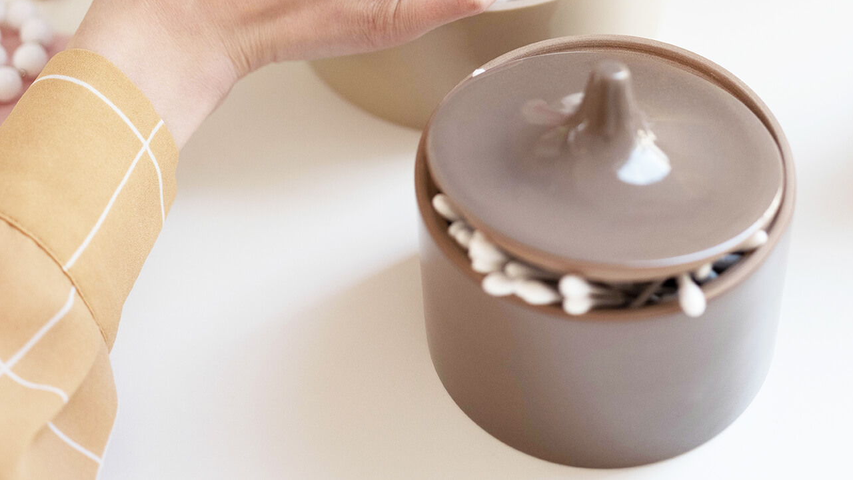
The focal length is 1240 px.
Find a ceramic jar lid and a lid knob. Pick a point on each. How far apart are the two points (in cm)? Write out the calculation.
Ceramic jar lid: pixel (604, 162), depth ≈ 34.9 cm
Lid knob: pixel (614, 130), depth ≈ 34.8 cm
Gap in the image plane ≈ 0.9 cm
Depth gap = 34.9 - 34.8 = 0.1 cm
Distance = √(gap in the image plane² + depth gap²) = √(0.9² + 0.1²) = 0.9 cm
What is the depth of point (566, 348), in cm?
35.1
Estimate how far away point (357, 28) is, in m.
0.453
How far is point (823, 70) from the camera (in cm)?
50.9
